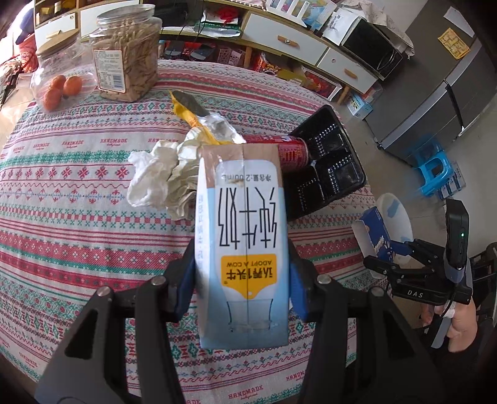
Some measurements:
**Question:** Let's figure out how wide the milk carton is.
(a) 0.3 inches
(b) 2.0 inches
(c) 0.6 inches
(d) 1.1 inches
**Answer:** (b)

